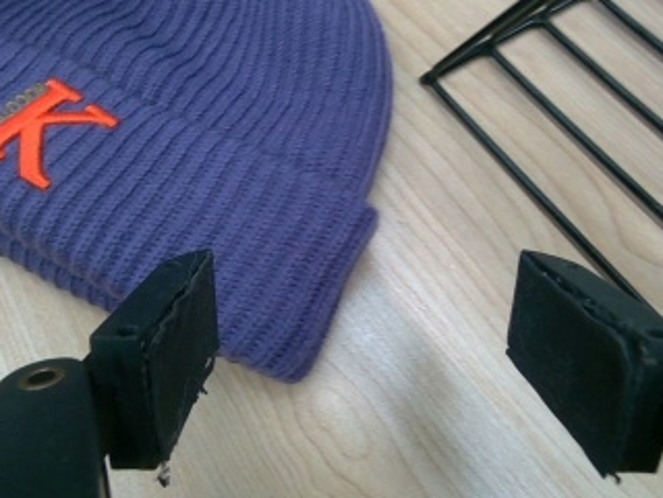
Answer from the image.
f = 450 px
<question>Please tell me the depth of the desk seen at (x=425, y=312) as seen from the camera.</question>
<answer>154 mm</answer>
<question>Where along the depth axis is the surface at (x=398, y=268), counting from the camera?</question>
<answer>160 mm</answer>
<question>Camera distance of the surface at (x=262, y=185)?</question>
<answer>146 mm</answer>
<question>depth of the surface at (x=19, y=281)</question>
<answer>158 mm</answer>
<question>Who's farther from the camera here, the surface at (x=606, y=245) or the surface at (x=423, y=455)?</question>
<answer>the surface at (x=606, y=245)</answer>
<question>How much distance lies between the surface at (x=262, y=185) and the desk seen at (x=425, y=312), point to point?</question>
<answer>69 mm</answer>
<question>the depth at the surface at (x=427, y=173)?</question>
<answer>174 mm</answer>
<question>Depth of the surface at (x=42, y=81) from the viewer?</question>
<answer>158 mm</answer>
